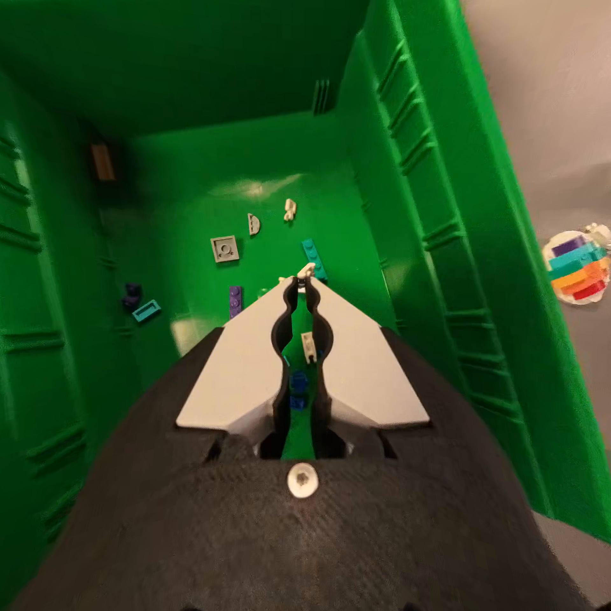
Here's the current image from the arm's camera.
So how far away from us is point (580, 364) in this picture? 8.5 inches.
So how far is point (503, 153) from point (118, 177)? 8.7 inches.
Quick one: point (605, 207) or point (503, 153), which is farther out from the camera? Point (605, 207).
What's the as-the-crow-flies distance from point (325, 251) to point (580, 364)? 9.3 inches.
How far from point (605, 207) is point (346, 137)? 9.7 inches.
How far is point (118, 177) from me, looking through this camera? 6.9 inches.
